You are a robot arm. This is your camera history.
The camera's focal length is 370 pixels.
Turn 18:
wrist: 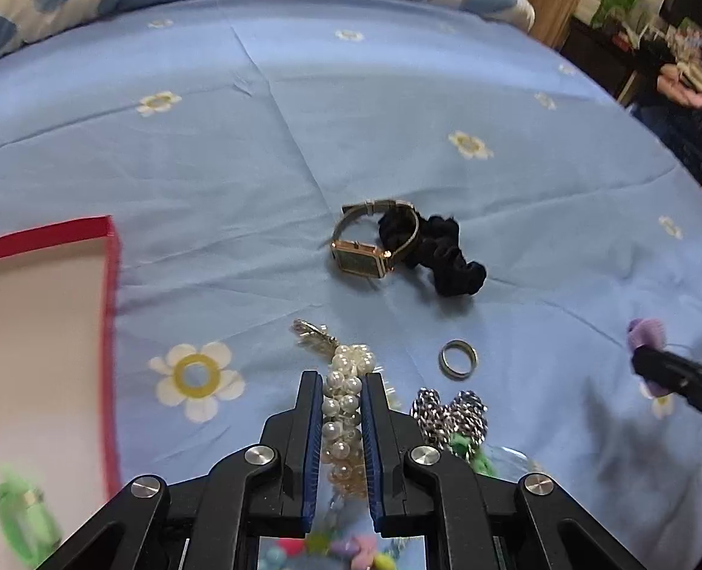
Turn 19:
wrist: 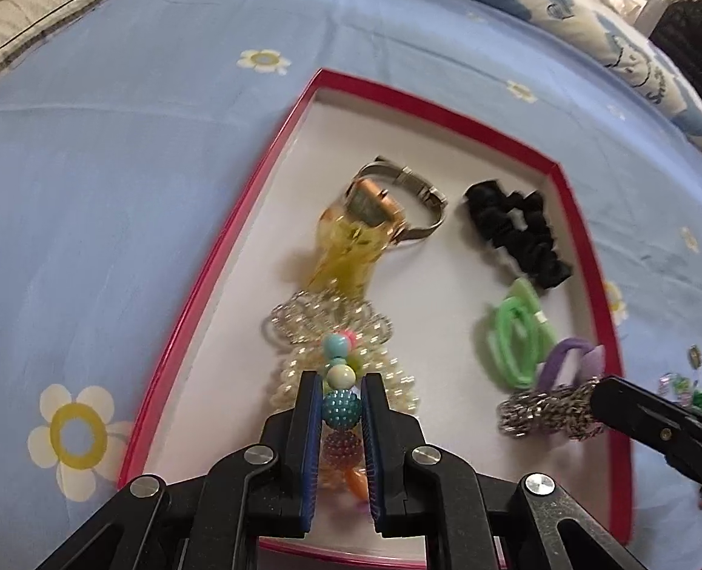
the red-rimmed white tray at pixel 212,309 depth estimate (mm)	151
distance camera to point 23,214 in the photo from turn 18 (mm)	214
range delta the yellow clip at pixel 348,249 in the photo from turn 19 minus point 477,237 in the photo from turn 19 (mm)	-64
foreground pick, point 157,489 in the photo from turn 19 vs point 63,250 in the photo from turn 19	point 157,489 in the photo from turn 19
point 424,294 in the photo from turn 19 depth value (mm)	189
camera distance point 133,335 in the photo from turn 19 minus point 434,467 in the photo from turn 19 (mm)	61
